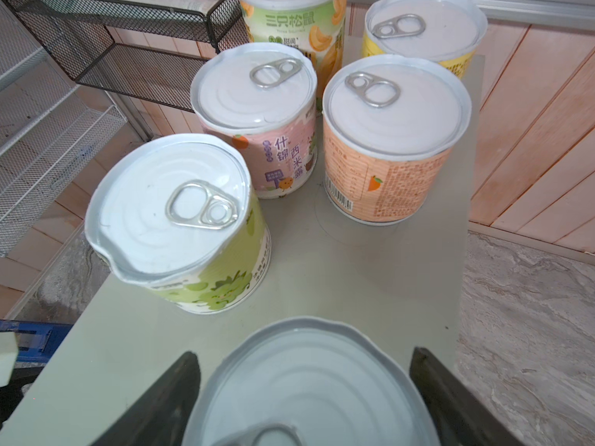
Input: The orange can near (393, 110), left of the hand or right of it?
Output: right
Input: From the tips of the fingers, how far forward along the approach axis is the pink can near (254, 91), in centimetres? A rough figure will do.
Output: Still 11 cm.
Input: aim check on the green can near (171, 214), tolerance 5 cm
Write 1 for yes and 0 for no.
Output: 0
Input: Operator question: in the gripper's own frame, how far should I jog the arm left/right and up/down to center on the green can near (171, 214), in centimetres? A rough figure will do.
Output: The alignment correction needed for the green can near (171, 214) in the tool frame is 6 cm left and 4 cm up.
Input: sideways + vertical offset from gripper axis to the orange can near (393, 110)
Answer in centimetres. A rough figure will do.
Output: The gripper should go 5 cm right and 7 cm up.
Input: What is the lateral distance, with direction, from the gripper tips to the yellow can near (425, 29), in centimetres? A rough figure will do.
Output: 8 cm right.
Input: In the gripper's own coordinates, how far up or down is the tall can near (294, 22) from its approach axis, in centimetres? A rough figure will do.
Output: For the arm to point straight at the tall can near (294, 22), its up/down shift in gripper coordinates is 12 cm up.
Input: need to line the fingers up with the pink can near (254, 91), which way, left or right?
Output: Left for the pink can near (254, 91).
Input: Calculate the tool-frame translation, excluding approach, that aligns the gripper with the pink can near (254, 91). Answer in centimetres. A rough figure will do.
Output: The in-plane displacement from the gripper axis to the pink can near (254, 91) amounts to 2 cm left and 8 cm up.
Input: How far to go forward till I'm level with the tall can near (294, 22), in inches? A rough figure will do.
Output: Roughly 5 in ahead of the tips.
